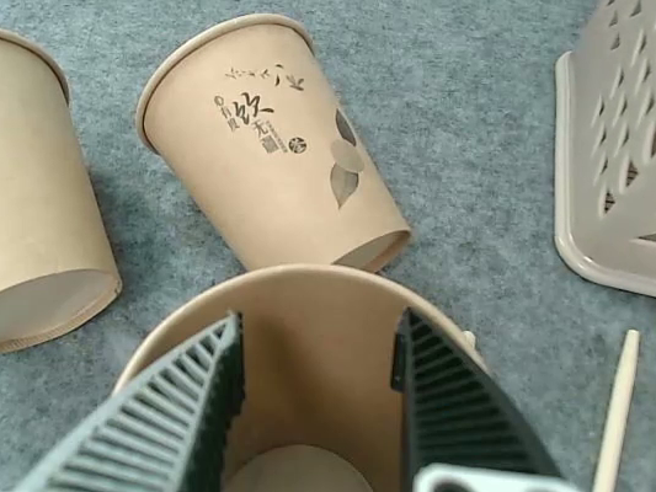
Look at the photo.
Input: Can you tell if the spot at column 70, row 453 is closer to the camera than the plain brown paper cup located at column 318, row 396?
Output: Yes.
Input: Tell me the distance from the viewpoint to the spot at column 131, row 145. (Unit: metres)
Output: 0.244
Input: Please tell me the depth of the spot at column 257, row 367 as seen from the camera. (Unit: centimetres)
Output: 14.2
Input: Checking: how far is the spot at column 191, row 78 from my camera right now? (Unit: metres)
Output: 0.180
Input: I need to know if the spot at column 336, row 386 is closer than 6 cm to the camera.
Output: No.
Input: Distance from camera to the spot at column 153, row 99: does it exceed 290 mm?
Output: No.
